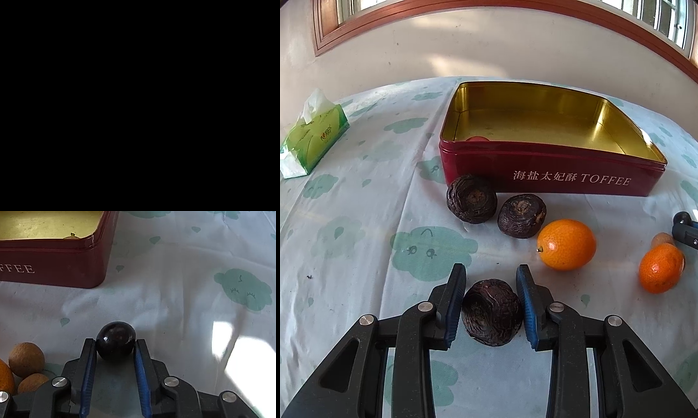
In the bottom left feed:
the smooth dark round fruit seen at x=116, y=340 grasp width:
0.9 inches
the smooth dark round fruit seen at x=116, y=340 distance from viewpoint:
4.4 inches
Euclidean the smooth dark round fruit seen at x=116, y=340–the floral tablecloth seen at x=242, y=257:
6.7 inches
